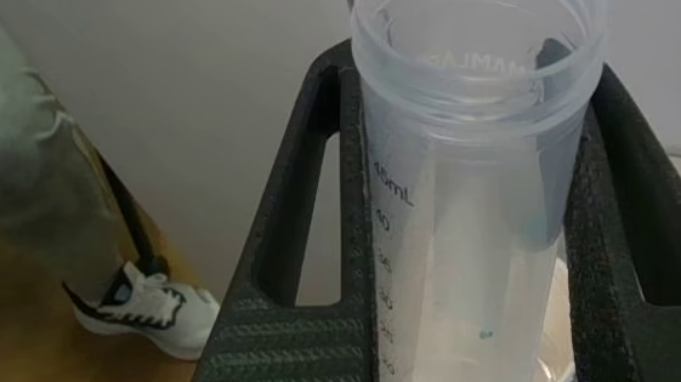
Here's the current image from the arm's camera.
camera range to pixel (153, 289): 1.356m
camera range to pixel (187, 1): 0.558m
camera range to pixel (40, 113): 0.995m
